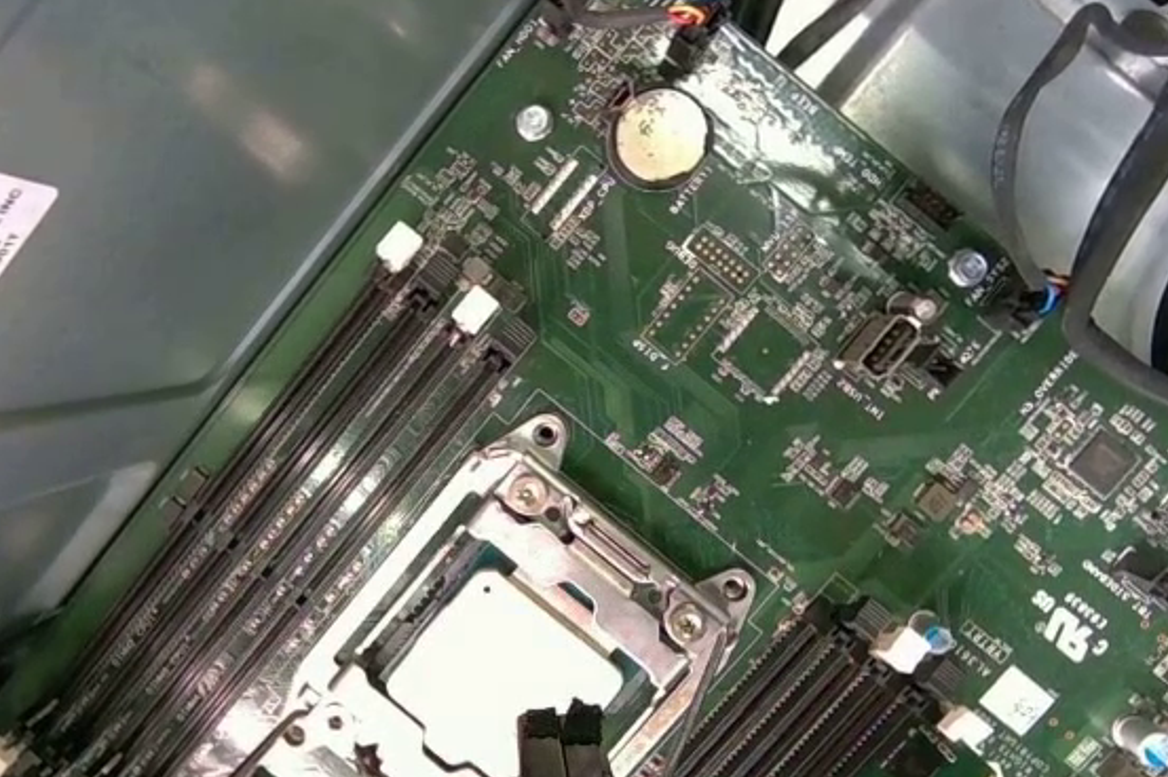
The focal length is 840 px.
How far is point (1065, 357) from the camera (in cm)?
18.3
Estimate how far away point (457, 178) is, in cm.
18.8
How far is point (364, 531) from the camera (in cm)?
19.3
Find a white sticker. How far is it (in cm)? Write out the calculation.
Location: (1016, 699)
Opposite edges: (997, 682), (1038, 719)
Span in pixels = sqrt((1038 - 997)^2 + (719 - 682)^2) = 55 px
Physical span ≈ 1.3 cm
Distance from the camera = focal length * physical span / span in pixels = 840 * 1.3 / 55 = 19.9 cm
